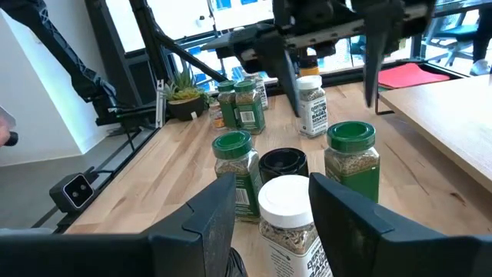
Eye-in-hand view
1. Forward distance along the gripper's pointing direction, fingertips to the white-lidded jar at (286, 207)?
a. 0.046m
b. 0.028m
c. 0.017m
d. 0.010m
a.
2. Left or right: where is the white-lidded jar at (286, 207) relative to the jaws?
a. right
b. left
a.
